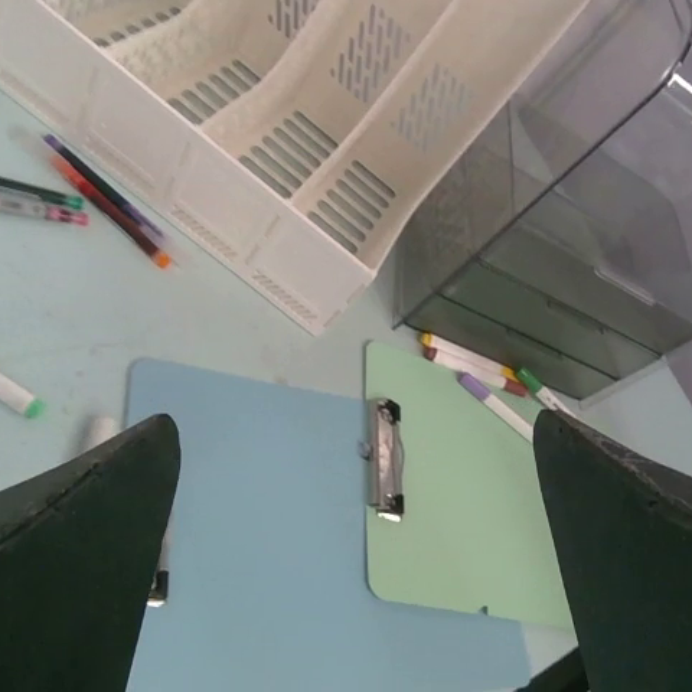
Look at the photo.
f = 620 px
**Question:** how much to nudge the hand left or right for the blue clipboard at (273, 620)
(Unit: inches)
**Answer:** Something like 2.0 in to the left.

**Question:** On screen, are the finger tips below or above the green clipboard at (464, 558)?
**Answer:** The finger tips appear above the green clipboard at (464, 558) in the photo.

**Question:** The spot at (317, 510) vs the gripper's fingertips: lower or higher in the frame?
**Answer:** The spot at (317, 510) is lower in the frame.

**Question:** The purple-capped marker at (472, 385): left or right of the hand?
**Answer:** Right, that's it.

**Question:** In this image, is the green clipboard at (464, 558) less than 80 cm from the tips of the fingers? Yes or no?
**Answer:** yes

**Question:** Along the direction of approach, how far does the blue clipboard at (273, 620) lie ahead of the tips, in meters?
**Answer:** I'd say 0.031 m.

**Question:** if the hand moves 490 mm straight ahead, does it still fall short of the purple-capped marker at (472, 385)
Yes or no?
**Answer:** no

